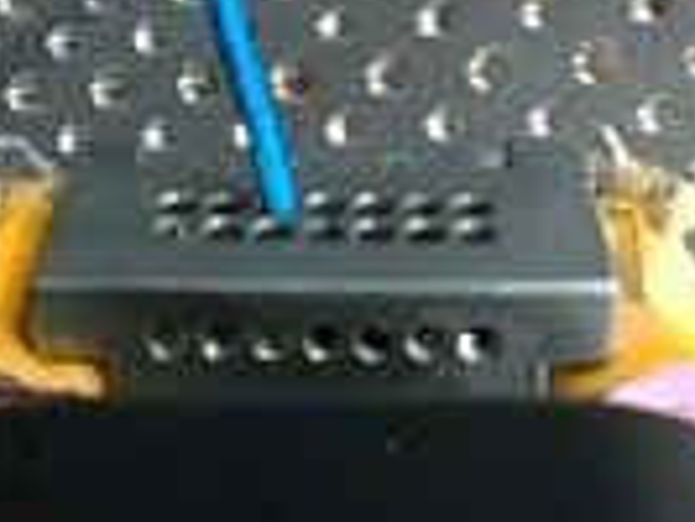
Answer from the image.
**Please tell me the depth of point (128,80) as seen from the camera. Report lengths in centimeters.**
32.4 centimeters

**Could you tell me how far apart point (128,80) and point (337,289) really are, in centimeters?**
22.3 centimeters

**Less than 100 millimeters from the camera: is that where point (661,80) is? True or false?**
false

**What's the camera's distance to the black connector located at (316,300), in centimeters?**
10.9 centimeters

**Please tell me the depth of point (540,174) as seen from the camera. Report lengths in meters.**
0.121 meters

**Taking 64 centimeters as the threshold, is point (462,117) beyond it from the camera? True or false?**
false

